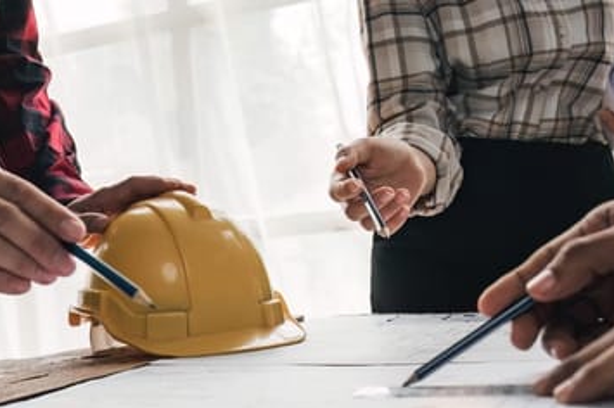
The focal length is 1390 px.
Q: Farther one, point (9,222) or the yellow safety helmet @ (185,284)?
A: The yellow safety helmet @ (185,284).
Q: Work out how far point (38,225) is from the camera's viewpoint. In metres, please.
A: Around 1.14 metres.
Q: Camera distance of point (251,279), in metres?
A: Around 1.46 metres.
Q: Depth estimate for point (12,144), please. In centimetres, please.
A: Around 172 centimetres.
